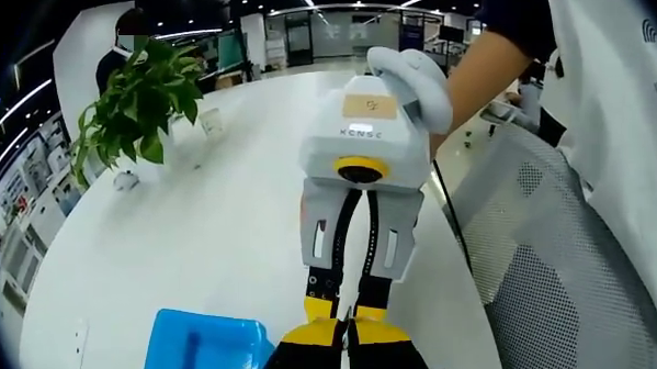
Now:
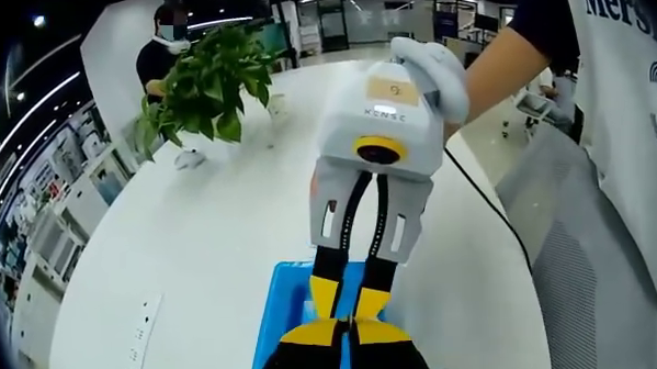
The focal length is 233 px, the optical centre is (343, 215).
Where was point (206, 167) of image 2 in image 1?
[140, 189]
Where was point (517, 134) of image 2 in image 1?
[480, 143]
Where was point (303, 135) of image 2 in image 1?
[231, 153]
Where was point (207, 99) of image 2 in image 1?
[127, 118]
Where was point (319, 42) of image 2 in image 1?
[285, 56]
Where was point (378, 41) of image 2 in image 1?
[344, 55]
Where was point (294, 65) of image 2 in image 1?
[249, 78]
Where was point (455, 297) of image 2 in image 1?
hidden
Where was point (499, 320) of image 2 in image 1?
out of view
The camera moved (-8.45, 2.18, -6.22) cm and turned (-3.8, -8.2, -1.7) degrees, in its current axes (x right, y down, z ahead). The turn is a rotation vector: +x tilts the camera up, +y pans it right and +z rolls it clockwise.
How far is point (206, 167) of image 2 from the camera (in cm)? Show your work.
In image 1: (140, 189)
Lens distortion: too large to triangulate
Depth ~ 55.6 cm
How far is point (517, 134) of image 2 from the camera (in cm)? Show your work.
In image 1: (480, 143)
Lens distortion: too large to triangulate
Depth ~ 199.5 cm
